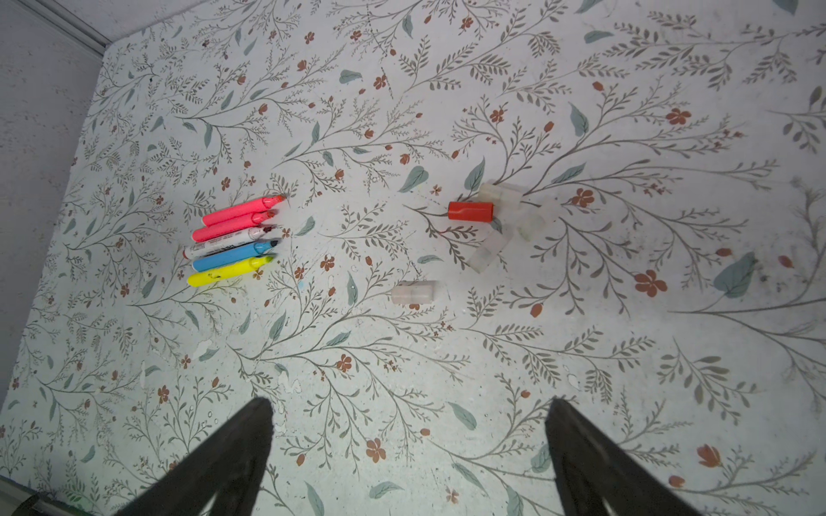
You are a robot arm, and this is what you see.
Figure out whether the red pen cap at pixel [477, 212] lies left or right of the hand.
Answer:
right
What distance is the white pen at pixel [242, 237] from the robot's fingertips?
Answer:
31.2 cm
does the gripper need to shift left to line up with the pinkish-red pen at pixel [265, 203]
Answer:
yes
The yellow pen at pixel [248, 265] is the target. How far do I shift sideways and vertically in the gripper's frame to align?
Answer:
left by 17.9 cm; down by 7.2 cm
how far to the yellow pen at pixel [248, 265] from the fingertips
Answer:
29.4 cm
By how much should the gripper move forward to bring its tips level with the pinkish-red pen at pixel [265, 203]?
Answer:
26.3 cm
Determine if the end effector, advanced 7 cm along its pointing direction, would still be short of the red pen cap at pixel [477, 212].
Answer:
yes
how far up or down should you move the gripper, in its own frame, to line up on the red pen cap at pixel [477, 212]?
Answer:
up by 0.3 cm
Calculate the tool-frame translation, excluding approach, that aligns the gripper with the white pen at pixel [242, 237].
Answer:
left by 18.9 cm; down by 4.9 cm
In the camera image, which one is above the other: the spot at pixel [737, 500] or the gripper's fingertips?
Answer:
the gripper's fingertips
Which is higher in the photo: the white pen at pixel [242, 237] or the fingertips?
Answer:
the white pen at pixel [242, 237]
